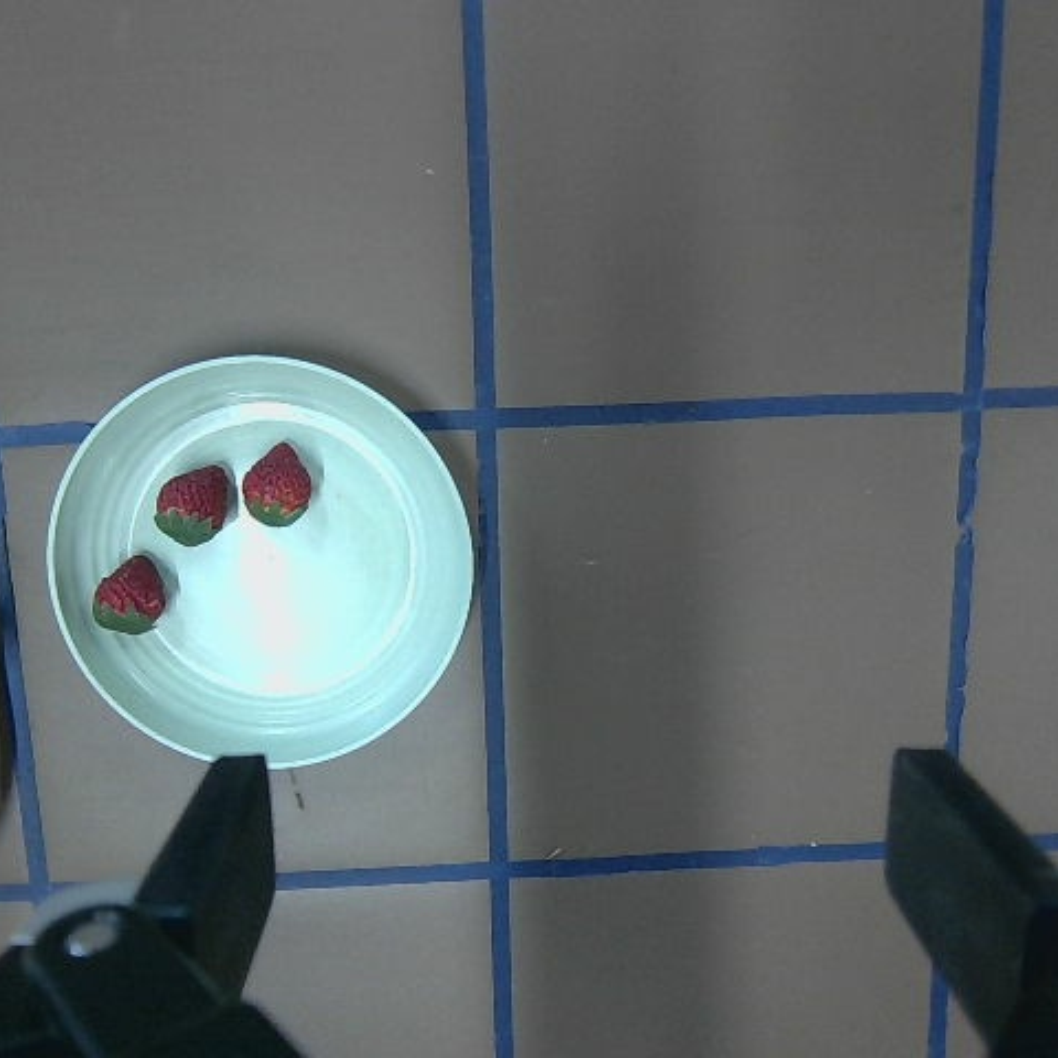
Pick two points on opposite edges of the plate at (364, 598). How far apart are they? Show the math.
Actual span ≈ 19.8 cm
Opposite edges: (49, 534), (471, 588)
Span in pixels = √((471 − 49)² + (588 − 534)²) = 425 px
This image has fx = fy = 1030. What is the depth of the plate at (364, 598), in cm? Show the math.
Distance from the camera = focal length × actual span / span in pixels = 1030 × 19.8 / 425 = 48.0 cm
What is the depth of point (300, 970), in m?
0.55
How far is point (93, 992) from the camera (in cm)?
9.1
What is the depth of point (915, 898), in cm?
13.5
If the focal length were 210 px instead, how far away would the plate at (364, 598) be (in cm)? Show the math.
Distance from the camera = focal length × actual span / span in pixels = 210 × 19.8 / 425 = 9.8 cm
